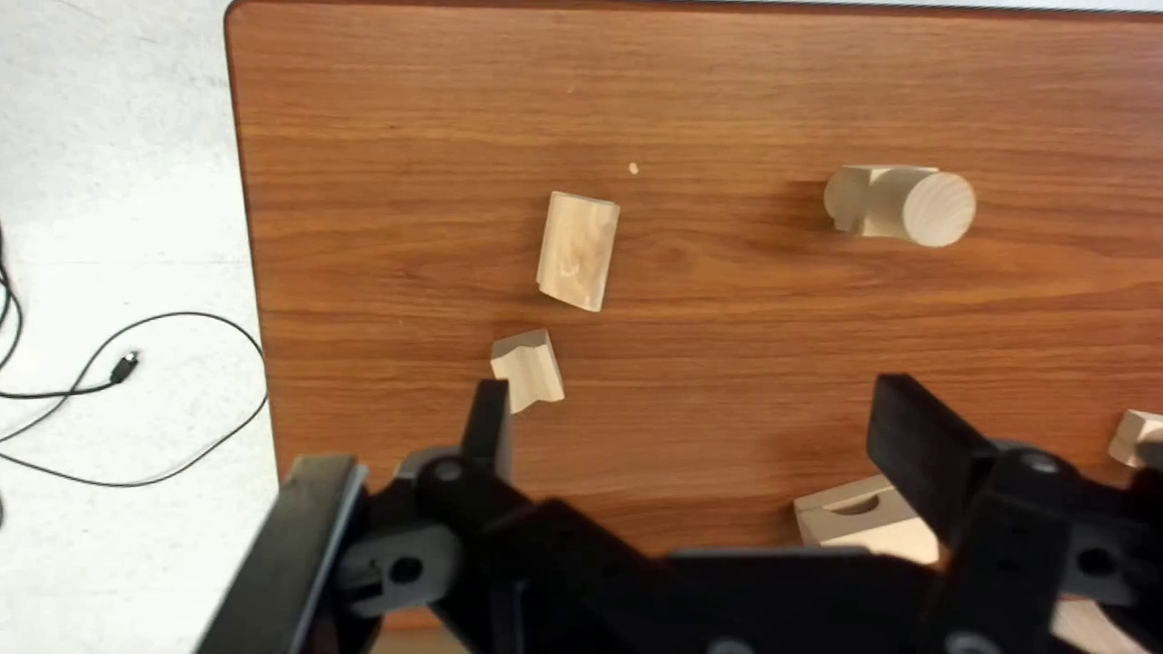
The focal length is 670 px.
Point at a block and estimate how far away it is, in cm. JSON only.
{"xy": [583, 216], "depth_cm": 30.0}
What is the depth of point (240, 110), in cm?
30.8
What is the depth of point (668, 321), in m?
0.352
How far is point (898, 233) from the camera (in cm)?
27.4
